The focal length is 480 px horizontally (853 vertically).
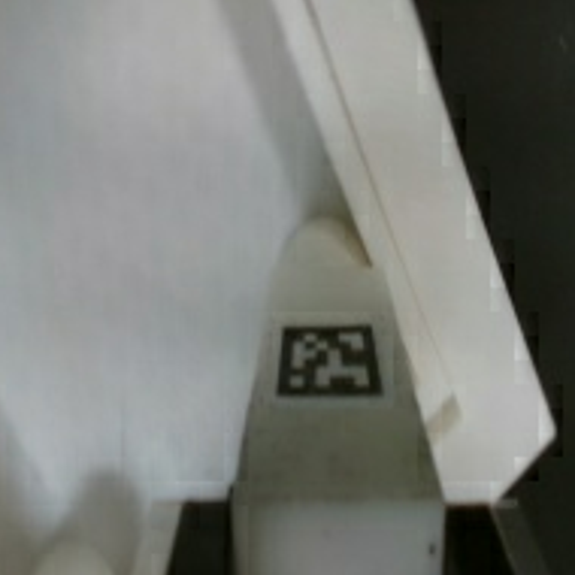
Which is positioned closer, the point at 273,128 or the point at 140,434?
the point at 273,128

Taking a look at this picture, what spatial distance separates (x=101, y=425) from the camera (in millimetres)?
170

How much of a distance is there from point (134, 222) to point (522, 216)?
4.94 inches

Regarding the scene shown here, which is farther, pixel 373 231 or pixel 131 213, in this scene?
pixel 131 213

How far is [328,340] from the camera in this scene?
0.095m

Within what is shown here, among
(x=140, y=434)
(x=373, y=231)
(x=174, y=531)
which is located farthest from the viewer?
(x=140, y=434)

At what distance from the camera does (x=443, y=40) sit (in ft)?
0.472

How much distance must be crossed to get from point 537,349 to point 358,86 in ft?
0.293

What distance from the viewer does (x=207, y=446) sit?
17.0 cm

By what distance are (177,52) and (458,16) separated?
8.5 centimetres

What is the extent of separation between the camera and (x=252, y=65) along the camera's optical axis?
5.72 inches

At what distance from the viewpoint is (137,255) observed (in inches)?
6.22

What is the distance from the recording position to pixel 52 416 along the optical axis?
6.68 inches

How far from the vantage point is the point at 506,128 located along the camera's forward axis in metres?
0.148

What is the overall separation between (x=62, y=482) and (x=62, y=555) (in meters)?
0.016

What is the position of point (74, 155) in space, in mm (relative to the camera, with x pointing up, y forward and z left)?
(23, 152, 67)

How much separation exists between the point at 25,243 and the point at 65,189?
0.057ft

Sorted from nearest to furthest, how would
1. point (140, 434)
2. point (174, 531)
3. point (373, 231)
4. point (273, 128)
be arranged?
point (174, 531), point (373, 231), point (273, 128), point (140, 434)

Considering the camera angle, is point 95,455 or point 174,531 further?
point 95,455

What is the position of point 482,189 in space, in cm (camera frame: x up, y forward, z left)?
(1.8, 15.2, -6.3)

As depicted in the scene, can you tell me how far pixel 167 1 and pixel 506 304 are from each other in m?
0.109

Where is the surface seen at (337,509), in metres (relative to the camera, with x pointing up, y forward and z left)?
(-0.018, 0.067, -0.007)

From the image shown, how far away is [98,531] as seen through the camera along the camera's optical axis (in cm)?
17.8
